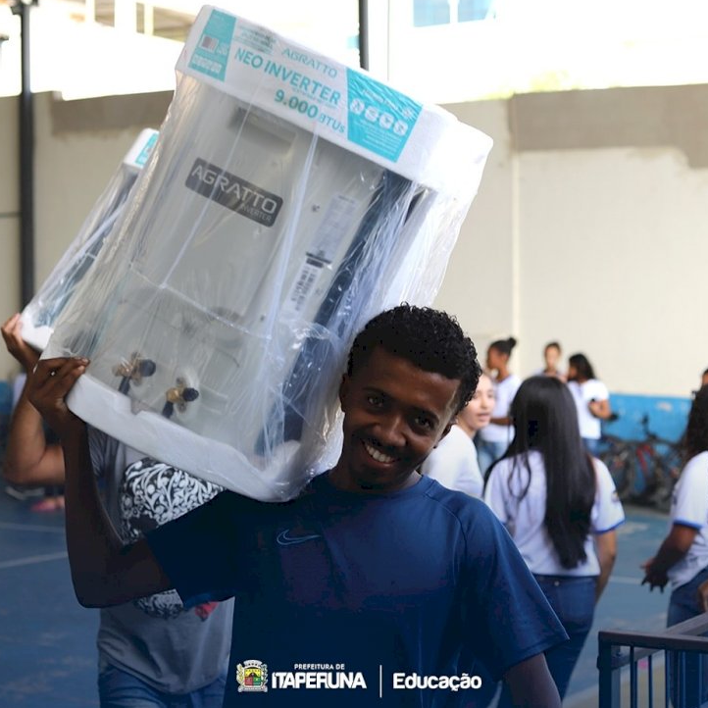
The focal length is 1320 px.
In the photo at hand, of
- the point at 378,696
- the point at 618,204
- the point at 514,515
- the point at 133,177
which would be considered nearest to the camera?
the point at 378,696

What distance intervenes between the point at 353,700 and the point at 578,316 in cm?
1235

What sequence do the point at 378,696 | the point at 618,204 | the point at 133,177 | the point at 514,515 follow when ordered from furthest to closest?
the point at 618,204 > the point at 514,515 > the point at 133,177 > the point at 378,696

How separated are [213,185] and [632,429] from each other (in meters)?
12.2

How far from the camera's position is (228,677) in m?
2.13

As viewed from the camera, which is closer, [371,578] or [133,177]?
[371,578]

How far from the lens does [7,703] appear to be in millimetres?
6215

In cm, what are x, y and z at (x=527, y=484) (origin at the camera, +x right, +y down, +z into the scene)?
(61, 46, 464)

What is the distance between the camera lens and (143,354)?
2.06m

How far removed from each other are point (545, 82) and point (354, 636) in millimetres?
20370

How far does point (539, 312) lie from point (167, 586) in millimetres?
12359

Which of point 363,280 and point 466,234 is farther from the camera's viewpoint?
point 466,234

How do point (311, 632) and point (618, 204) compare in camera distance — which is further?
point (618, 204)

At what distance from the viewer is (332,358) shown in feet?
6.94

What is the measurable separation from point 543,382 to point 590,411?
8165mm

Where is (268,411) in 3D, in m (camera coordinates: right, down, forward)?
(-0.13, 0.09, 2.06)

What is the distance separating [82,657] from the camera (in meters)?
7.11

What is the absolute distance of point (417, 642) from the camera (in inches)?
79.8

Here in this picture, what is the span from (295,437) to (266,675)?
38 centimetres

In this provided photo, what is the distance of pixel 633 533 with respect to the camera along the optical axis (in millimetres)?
11922

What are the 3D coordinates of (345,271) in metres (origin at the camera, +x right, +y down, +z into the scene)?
(-0.01, -0.13, 2.07)

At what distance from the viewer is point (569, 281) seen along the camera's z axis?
46.5ft

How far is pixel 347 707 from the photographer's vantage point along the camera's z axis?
6.68 feet
